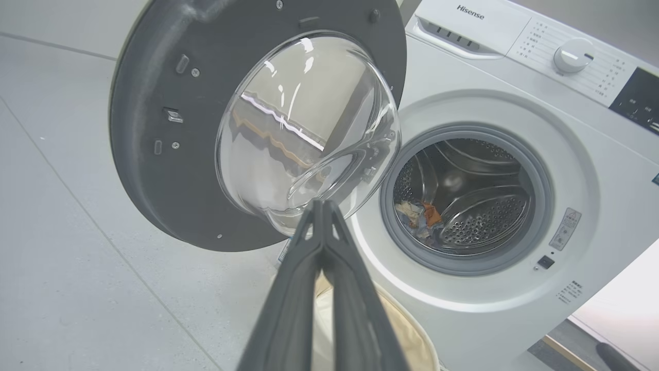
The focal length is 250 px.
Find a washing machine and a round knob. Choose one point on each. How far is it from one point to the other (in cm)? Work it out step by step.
Washing machine: pixel (463, 121), depth ≈ 52.4 cm
Round knob: pixel (575, 54), depth ≈ 42.8 cm
Difference across the image ≈ 19.2 cm
Depth difference = 52.4 - 42.8 = 9.6 cm
Distance = √(difference across the image² + depth difference²) = √(19.2² + 9.6²) = 21.5 cm
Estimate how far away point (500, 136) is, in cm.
50.1
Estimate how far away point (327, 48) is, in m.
0.297
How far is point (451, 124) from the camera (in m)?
0.537
